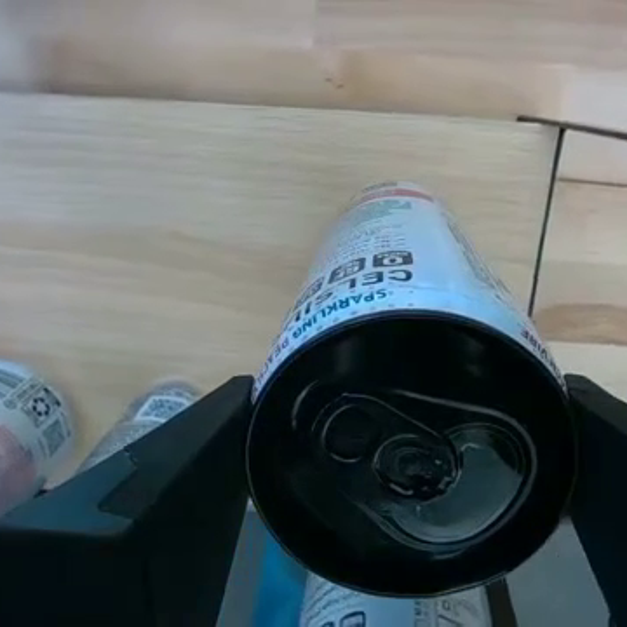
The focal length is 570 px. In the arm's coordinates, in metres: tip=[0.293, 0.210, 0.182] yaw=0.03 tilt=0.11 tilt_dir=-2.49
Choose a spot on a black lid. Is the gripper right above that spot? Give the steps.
Black lid: pixel (406, 457)
Where the gripper would land: (411, 410)
Offset right in the picture: about -0.001 m
Offset up in the picture: about 0.004 m
Picture right, in the arm's axes = (cos(yaw), sin(yaw)) = (cos(0.03), sin(0.03)) = (1.000, 0.030)
Picture up, in the arm's axes = (-sin(yaw), cos(yaw)) = (-0.030, 1.000)
Move = offset right * picture right + offset up * picture up = -0.001 * (1.000, 0.030) + 0.004 * (-0.030, 1.000) = (-0.001, 0.004) m
Goal = tip + move = (0.293, 0.210) + (-0.001, 0.004) = (0.292, 0.214) m
Length of the move = sqrt((-0.001)^2 + 0.004^2) = 0.004 m
Lined up (within 0.02 m)? 0.004 < 0.02, so yes
